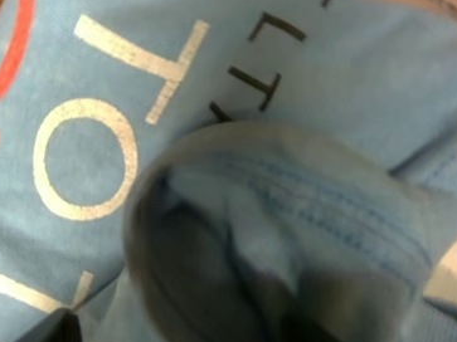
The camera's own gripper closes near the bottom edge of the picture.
- hand lateral shift for the blue cloth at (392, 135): Right by 6 cm
- EE vertical move in image to aim at the blue cloth: Up
- forward reach from the fingertips to the blue cloth: 3 cm
